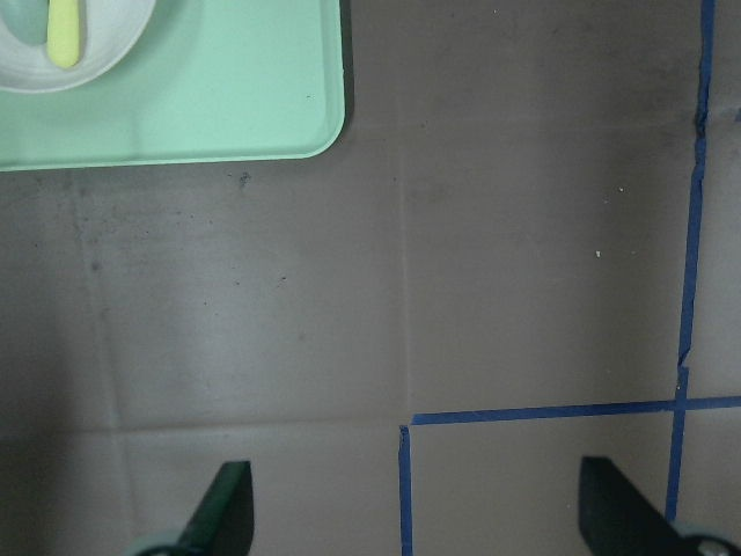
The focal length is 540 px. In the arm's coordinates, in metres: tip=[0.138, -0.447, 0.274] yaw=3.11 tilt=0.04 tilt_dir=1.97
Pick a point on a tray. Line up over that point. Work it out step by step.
Tray: at (225, 80)
Where the gripper would land: (384, 302)
Gap right in the picture ≈ -0.113 m
Gap up in the picture ≈ 0.171 m
Picture right, in the arm's axes = (cos(yaw), sin(yaw)) = (cos(3.11), sin(3.11)) = (-1.000, 0.032)
Picture up, in the arm's axes = (-sin(yaw), cos(yaw)) = (-0.032, -1.000)
Move = gap right · picture right + gap up · picture up = -0.113 · (-1.000, 0.032) + 0.171 · (-0.032, -1.000) = (0.108, -0.175) m
Goal = tip + move = (0.138, -0.447) + (0.108, -0.175) = (0.246, -0.622) m
Distance to move = √(0.108² + (-0.175)²) = 0.206 m
Lined up before the move (within 0.02 m)? 0.206 ≥ 0.02, so no
